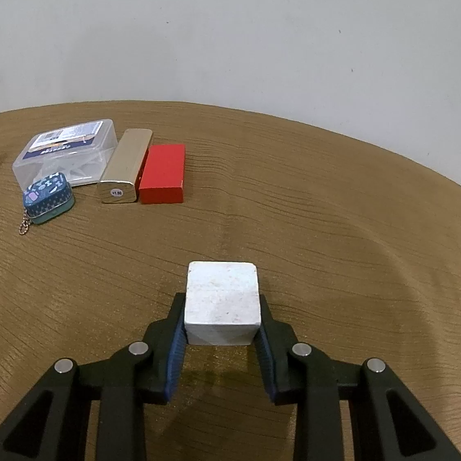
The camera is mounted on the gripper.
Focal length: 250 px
Can you measure the red block at pixel [163, 174] to the small blue keychain tin at pixel [49, 197]? I need it in millimetres. Answer in a sentence.
My estimate is 84 mm.
Tell me if the red block is wider than 60 mm. Write 1 for yes and 0 for no.
0
How about the white cube, does it exceed 14 mm across? Write 1 for yes and 0 for no.
1
Which lies at a shorter distance from the camera: the small blue keychain tin or the brown tablecloth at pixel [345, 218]? Answer in a sentence.
It looks like the small blue keychain tin is nearer.
Which of the white cube and the red block is at the greater distance from the camera? Answer in a sentence.
That would be the red block.
Please tell me the depth of the silver bar as seen from the camera. I need it in millimetres. Tell me briefly.
166 mm or so.
